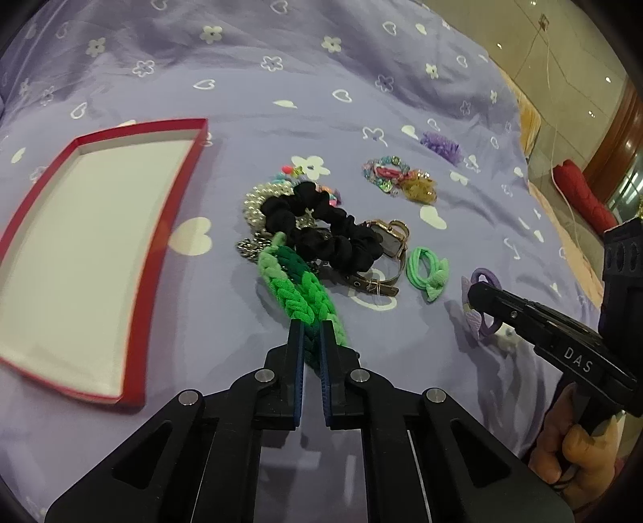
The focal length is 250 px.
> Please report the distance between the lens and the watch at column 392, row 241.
19.8 centimetres.
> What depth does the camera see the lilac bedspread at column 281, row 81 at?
Somewhere near 34.8 centimetres.
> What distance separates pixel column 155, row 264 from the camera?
Around 13.8 centimetres.
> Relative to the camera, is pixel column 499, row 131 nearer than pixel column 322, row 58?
No
